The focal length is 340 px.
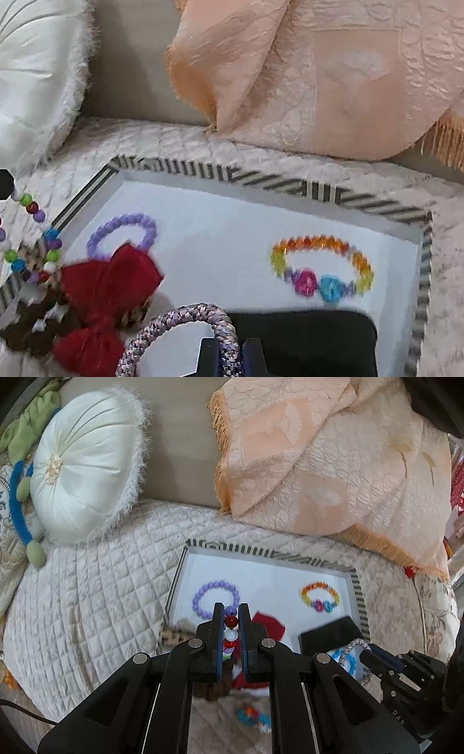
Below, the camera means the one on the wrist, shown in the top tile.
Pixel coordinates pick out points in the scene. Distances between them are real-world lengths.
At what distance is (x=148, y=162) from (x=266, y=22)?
19.4cm

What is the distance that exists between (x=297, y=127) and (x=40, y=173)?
38.6 cm

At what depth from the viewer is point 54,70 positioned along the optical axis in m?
0.418

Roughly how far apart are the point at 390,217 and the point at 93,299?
0.240 m

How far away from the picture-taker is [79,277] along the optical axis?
224 millimetres

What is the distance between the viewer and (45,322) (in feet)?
0.729

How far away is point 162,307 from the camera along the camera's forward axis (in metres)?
0.249

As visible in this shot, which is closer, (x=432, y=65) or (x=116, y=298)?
(x=116, y=298)

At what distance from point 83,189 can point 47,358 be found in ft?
0.600

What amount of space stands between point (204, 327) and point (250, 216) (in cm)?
11.5

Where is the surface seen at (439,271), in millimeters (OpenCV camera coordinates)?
(170, 58, 234)

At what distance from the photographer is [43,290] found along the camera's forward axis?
0.835 ft

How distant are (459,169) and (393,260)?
0.139 m

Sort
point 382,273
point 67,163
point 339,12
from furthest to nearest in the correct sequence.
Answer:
point 67,163, point 339,12, point 382,273

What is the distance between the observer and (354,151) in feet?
1.124

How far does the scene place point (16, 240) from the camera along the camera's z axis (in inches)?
14.28

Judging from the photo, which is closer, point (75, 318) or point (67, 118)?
point (75, 318)

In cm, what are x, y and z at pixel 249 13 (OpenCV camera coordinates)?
(1.9, -18.3, 31.7)

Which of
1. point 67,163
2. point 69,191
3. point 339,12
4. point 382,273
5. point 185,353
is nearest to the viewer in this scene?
point 185,353

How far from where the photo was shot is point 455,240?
0.253 meters

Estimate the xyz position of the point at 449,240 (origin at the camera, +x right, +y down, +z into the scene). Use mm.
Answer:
(193, 36, 254)

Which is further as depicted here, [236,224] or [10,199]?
[10,199]

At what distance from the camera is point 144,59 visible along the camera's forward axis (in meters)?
0.492
